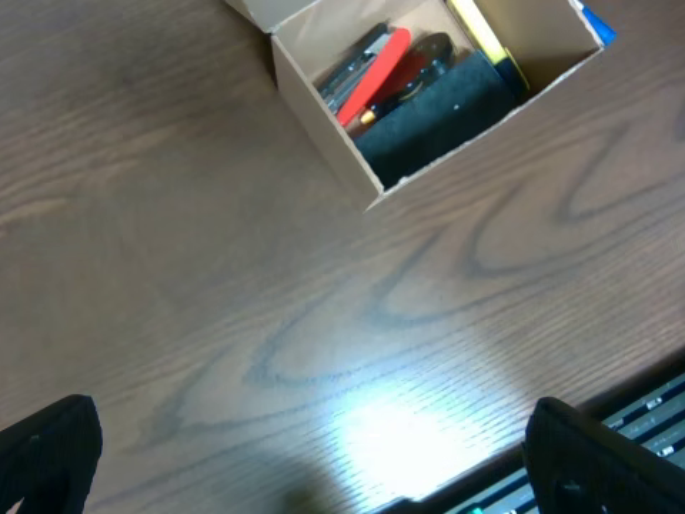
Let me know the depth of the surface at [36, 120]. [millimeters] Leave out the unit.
393

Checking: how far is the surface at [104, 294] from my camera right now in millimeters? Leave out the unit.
391

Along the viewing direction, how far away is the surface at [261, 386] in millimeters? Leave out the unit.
399

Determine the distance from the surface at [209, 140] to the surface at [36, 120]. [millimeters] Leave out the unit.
156

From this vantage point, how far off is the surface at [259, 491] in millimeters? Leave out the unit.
394

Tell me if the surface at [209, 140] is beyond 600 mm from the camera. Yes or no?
no

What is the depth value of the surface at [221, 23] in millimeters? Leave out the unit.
413

